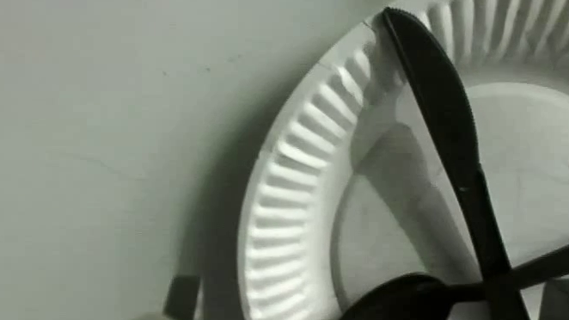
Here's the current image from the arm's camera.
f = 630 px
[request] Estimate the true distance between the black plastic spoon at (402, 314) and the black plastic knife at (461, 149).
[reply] about 7cm
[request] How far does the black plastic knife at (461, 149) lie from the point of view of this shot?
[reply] about 25cm
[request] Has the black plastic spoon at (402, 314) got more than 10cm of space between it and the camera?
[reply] yes
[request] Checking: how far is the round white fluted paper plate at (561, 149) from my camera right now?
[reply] about 27cm
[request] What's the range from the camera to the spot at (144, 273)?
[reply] about 27cm
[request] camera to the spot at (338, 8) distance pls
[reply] about 26cm
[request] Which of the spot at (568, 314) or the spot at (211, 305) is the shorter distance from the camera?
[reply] the spot at (568, 314)
